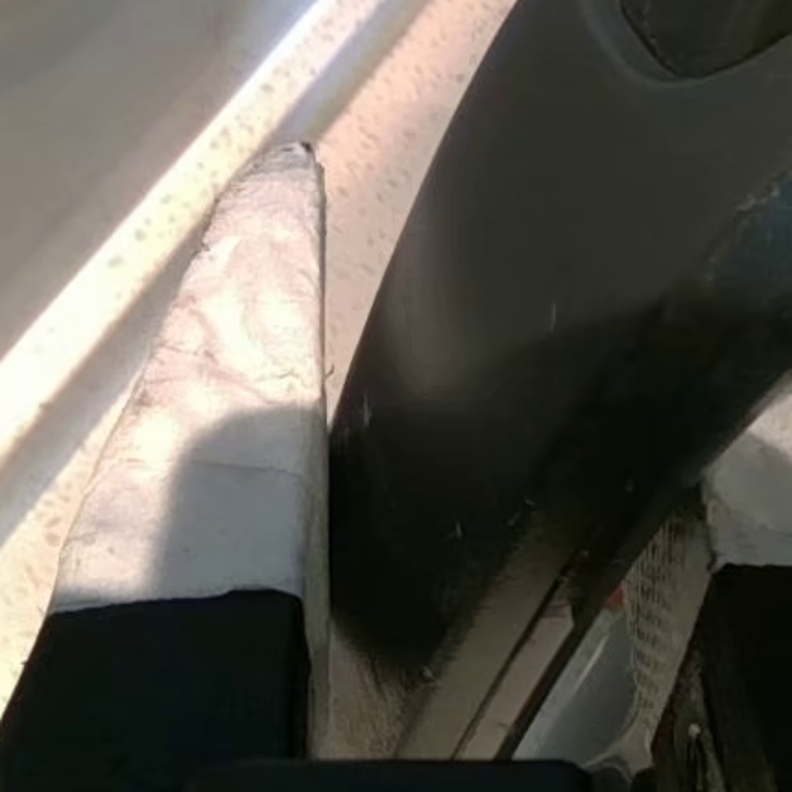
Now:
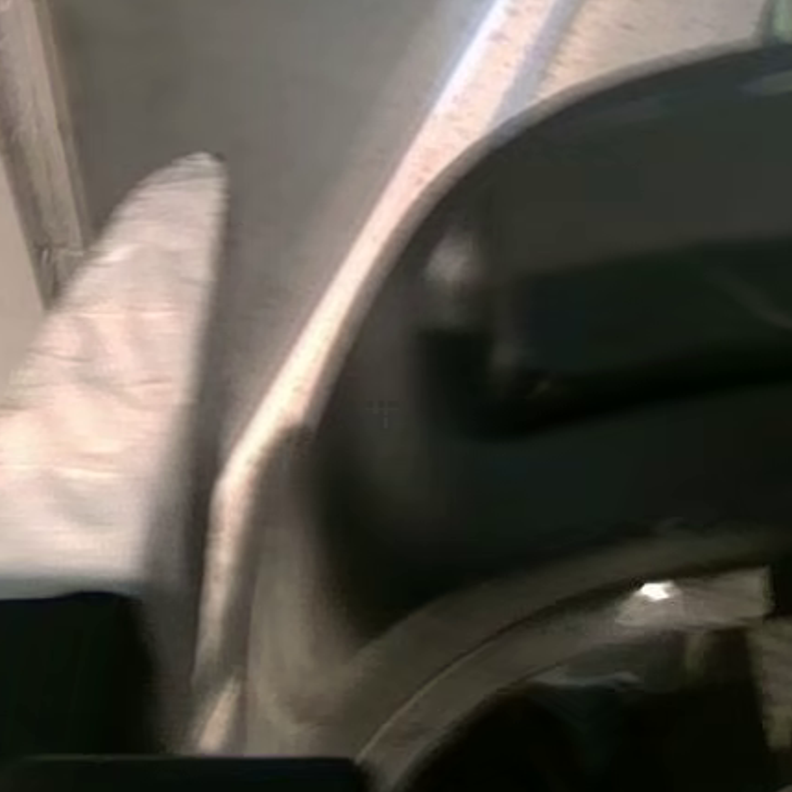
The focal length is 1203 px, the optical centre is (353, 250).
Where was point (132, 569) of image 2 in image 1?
on the gripper
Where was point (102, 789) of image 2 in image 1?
on the gripper
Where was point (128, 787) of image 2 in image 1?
on the gripper
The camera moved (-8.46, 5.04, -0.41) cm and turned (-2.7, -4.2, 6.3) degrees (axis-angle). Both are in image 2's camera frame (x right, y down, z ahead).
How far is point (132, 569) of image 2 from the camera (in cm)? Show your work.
Same point in image 1: it moves with the camera, so can't triangulate
Depth by eye ≈ 8.5 cm
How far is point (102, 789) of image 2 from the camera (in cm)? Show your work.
Same point in image 1: it moves with the camera, so can't triangulate
Depth by eye ≈ 6.7 cm
